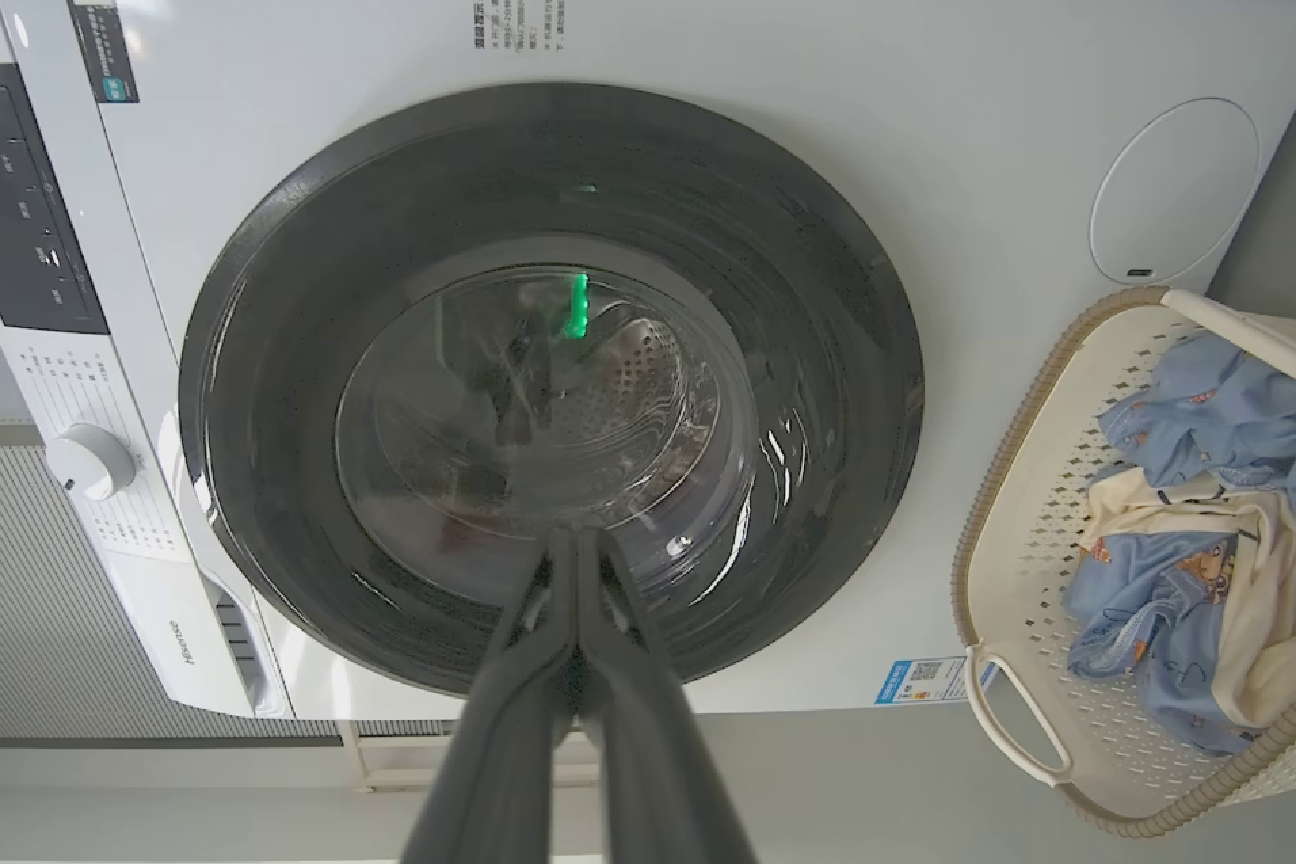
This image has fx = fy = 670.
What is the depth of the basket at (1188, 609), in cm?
35.2
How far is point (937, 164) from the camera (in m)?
0.371
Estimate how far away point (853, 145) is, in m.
0.364
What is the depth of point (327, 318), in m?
0.378
